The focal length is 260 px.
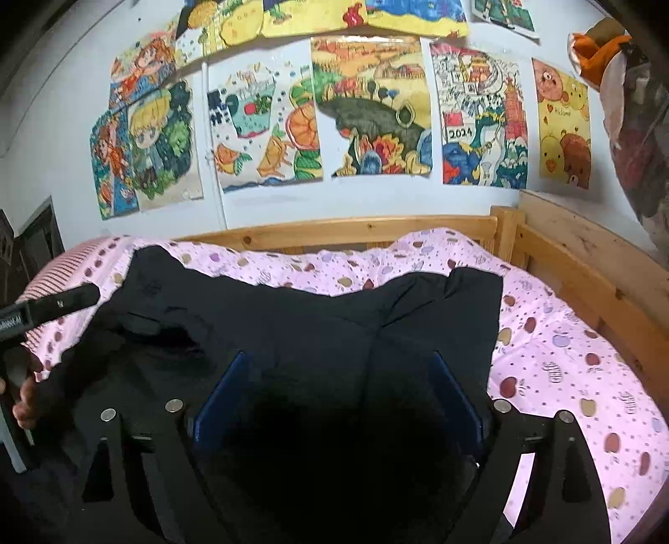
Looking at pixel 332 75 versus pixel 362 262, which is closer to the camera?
pixel 362 262

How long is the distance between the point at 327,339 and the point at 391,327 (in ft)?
0.17

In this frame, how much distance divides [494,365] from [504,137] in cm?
57.9

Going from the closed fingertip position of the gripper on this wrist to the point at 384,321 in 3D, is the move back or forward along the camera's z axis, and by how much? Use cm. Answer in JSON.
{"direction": "forward", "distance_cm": 8.4}

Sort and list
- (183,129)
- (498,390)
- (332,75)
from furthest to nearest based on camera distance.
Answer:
(183,129) → (332,75) → (498,390)

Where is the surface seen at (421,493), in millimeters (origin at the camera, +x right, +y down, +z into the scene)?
(46, 115, 103)

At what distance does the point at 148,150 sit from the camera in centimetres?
51.5

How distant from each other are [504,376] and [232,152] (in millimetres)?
655

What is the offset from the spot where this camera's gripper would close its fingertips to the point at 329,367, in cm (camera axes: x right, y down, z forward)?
(-0.6, 2.2, 4.6)

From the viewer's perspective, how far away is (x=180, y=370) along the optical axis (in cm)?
16.3

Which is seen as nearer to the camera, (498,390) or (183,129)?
(498,390)

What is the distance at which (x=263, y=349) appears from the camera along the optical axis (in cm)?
17.7

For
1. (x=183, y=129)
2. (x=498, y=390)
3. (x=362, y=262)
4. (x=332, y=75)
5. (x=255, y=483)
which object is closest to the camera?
(x=255, y=483)

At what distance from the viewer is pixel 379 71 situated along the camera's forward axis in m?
0.43

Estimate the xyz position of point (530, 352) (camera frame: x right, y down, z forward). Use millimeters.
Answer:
(176, 63, 182)

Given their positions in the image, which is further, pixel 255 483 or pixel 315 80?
pixel 315 80

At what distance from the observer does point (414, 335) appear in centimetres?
19.5

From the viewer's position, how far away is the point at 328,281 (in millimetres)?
341

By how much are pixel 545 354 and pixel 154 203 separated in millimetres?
878

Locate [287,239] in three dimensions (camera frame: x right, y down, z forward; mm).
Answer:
(-110, -97, 562)

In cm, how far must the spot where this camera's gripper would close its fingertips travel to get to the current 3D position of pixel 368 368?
5.8

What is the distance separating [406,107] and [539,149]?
379mm

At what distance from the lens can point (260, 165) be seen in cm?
54.5

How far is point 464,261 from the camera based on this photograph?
0.32 m

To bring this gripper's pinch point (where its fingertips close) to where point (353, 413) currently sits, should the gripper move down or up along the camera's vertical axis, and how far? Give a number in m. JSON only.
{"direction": "down", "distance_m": 0.047}

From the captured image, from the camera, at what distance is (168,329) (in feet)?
0.56

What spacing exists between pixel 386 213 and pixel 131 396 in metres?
0.58
